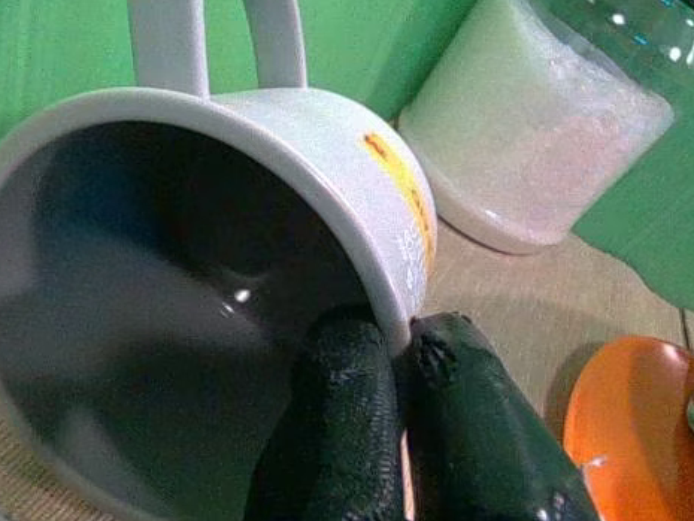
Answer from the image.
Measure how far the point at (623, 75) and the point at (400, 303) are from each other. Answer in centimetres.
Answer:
Roughly 23.2 cm.
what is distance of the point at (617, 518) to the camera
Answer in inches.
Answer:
Roughly 8.6 in.
